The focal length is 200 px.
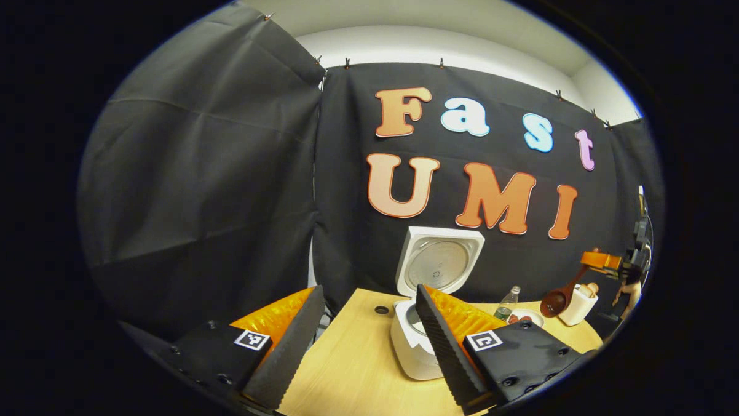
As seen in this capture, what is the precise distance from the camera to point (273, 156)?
0.684m

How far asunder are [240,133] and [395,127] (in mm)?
671

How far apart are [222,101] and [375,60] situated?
932 mm

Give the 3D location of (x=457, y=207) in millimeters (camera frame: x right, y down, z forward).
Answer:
(379, -2, 792)

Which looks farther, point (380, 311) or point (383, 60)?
point (383, 60)

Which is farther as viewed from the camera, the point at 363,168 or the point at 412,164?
the point at 363,168

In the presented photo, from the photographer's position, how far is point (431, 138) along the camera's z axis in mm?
813

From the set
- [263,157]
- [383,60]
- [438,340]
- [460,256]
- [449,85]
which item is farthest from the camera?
[383,60]

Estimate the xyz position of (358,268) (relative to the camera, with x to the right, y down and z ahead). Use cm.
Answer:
(-6.3, 37.8, 103.3)

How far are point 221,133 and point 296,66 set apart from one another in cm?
58.3

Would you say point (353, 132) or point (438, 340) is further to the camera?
point (353, 132)

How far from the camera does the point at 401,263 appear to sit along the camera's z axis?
497 millimetres

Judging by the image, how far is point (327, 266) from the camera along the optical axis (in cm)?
102.9

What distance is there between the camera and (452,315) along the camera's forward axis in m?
0.096

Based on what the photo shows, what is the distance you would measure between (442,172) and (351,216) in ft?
1.667

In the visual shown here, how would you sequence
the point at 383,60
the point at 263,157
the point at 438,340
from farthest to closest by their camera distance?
the point at 383,60, the point at 263,157, the point at 438,340

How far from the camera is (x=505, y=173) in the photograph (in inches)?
28.32

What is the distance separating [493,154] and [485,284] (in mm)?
686

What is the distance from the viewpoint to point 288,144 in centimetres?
76.3

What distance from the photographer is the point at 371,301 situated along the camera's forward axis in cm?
76.4

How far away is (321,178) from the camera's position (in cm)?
97.9

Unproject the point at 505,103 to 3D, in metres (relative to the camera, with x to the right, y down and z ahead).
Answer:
(0.692, -0.610, 0.688)

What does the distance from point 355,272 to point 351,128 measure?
88.2cm
